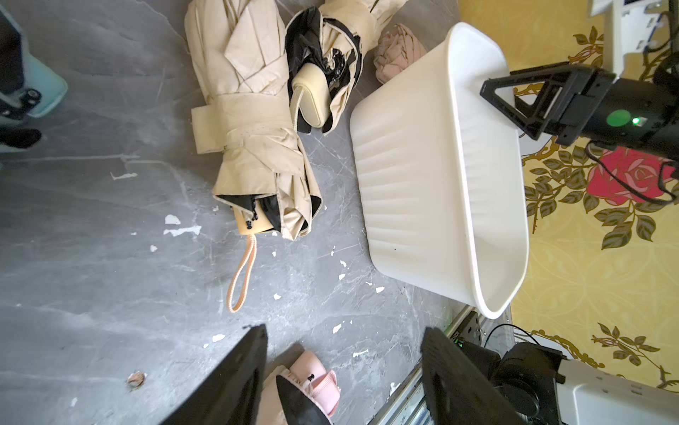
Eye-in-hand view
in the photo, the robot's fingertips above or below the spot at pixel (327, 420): above
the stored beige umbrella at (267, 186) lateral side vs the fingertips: left
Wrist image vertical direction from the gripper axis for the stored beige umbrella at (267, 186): up
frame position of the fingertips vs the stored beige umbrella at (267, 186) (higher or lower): lower
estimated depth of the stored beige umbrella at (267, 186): 17 centimetres
